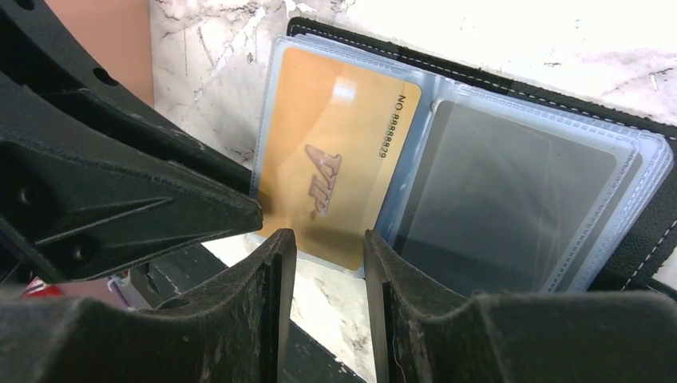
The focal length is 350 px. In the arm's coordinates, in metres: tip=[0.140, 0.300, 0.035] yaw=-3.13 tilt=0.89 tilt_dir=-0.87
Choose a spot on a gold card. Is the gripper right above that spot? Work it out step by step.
Gold card: pixel (344, 107)
Going straight down, the gripper lands at: (331, 236)
Offset right in the picture ≈ 0.011 m
Offset up in the picture ≈ 0.054 m
Picture right, in the arm's axes = (cos(yaw), sin(yaw)) = (cos(-3.13), sin(-3.13)) = (-1.000, -0.012)
Picture up, in the arm's axes = (-sin(yaw), cos(yaw)) = (0.012, -1.000)
Move = offset right × picture right + offset up × picture up = 0.011 × (-1.000, -0.012) + 0.054 × (0.012, -1.000) = (-0.010, -0.054) m
Target = tip + move = (0.140, 0.300) + (-0.010, -0.054) = (0.130, 0.246) m
Distance to move = √((-0.010)² + (-0.054)²) = 0.055 m
Lined up (within 0.02 m)? 0.055 ≥ 0.02, so no
